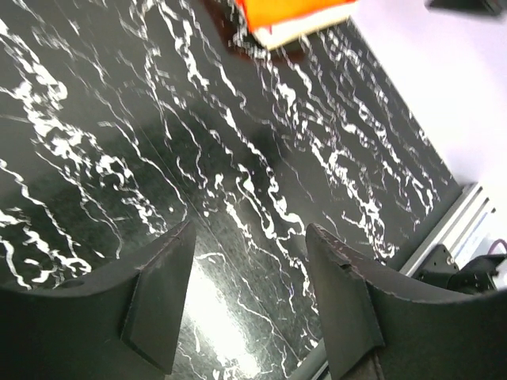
approach-axis distance from the jaw tips to the orange cloth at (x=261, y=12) (centimetres) ... 44.4
L/R of the orange cloth w.r.t. gripper ... right
